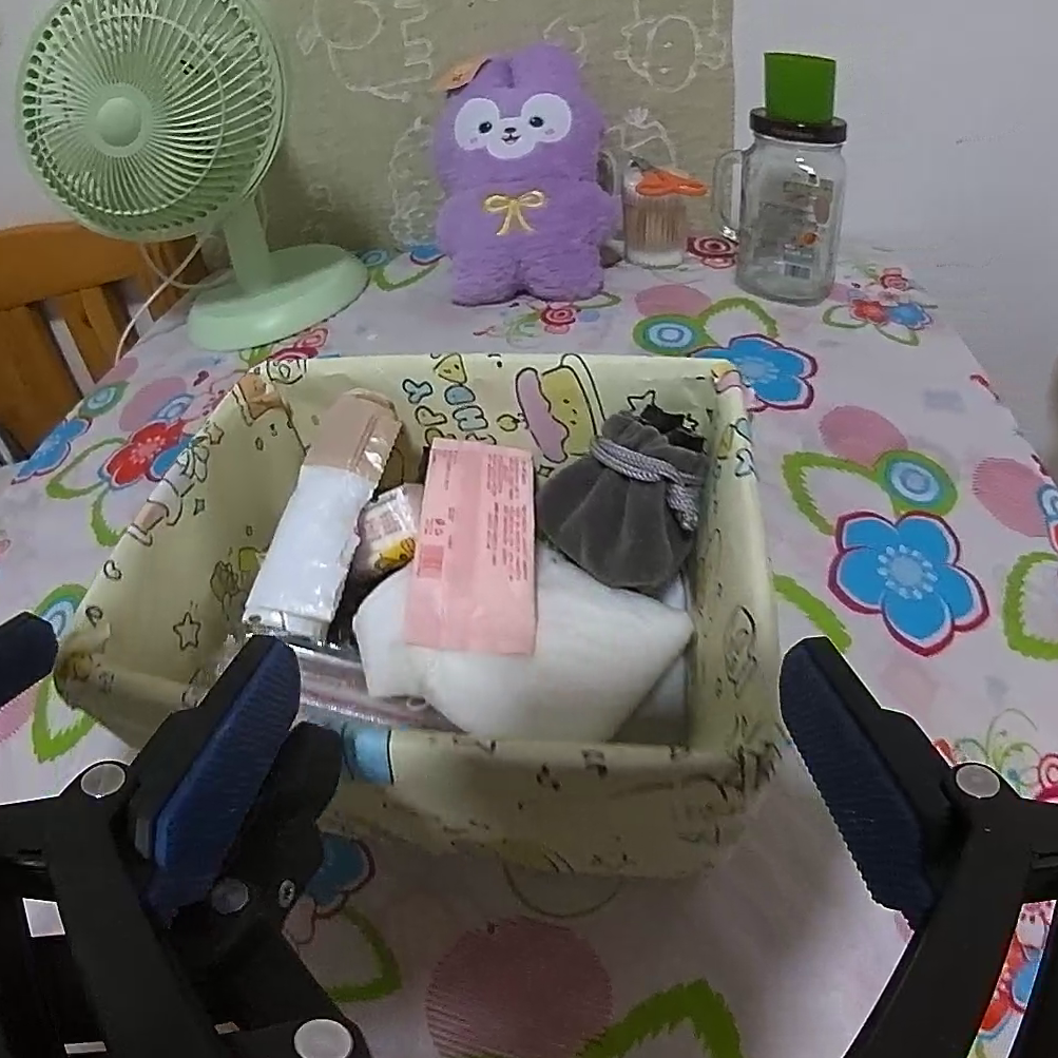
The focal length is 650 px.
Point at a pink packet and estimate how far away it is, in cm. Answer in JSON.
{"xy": [476, 545], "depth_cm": 20.6}
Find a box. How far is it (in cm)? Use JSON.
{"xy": [570, 807], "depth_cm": 12.8}
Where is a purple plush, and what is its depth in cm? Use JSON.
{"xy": [529, 217], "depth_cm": 44.6}
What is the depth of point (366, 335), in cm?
46.7
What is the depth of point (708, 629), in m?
0.180
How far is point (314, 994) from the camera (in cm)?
6.3
